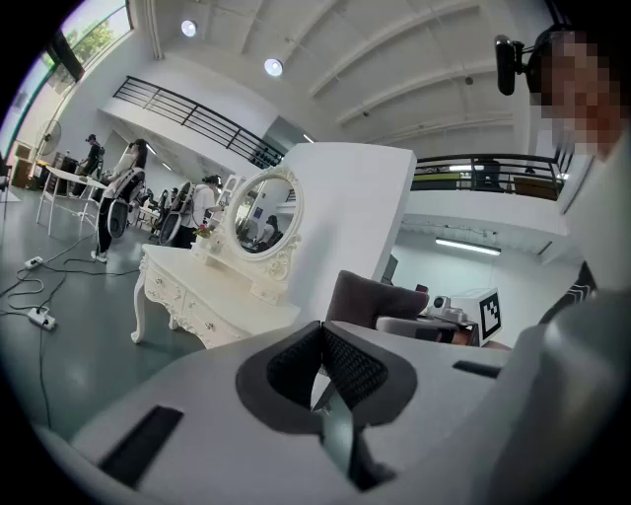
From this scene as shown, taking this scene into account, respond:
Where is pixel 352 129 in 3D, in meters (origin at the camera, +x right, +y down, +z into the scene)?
(1.247, -4.283, 4.409)

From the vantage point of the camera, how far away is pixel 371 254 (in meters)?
0.822

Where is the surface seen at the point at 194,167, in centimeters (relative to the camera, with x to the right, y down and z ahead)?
(-389.5, -260.2, 355.4)

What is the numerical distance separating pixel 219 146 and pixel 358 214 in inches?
177.95

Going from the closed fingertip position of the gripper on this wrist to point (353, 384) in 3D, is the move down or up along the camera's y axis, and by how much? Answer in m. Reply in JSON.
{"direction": "down", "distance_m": 0.026}

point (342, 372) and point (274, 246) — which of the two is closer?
point (342, 372)

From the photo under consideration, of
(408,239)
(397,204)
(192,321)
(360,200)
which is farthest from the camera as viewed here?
(408,239)

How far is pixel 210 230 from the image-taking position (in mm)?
932

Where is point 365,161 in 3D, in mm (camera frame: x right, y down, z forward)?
(422, -779, 1171)

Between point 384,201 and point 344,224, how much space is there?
30.9 centimetres

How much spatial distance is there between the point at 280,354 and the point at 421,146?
19.347 ft

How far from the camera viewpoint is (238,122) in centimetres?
320.4

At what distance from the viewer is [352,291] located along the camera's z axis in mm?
168

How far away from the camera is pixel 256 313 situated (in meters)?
0.633

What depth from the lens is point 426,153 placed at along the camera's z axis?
354.3 centimetres

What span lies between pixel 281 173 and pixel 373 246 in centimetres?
78.8

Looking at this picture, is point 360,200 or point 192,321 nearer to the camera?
point 192,321

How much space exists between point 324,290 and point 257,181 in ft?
2.975

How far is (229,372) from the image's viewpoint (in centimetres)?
4.6

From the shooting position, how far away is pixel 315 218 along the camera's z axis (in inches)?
53.34

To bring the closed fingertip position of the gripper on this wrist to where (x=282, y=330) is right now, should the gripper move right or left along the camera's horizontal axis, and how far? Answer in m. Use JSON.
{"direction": "left", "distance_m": 0.031}

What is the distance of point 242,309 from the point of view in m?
0.605

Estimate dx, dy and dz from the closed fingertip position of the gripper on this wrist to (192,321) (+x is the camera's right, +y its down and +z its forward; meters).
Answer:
(-0.575, 0.274, 0.408)

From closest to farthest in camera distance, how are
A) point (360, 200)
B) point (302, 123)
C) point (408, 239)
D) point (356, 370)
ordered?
point (356, 370)
point (360, 200)
point (408, 239)
point (302, 123)

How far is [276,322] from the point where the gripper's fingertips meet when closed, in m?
0.631

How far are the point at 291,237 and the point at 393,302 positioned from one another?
2.691 ft

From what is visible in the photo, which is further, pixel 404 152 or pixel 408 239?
pixel 408 239
